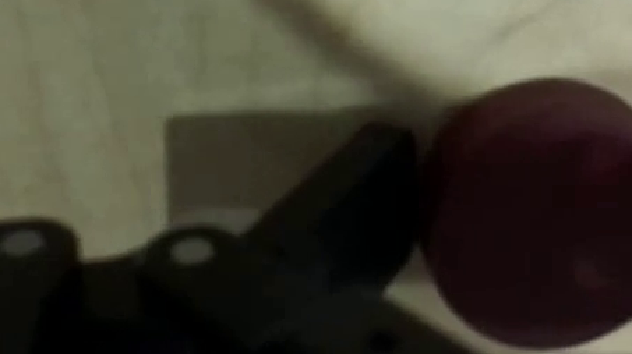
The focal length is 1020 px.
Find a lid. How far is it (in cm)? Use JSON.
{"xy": [557, 222], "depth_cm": 14.4}
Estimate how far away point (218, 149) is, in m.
0.147
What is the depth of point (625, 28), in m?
0.151
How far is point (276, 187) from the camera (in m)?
0.128
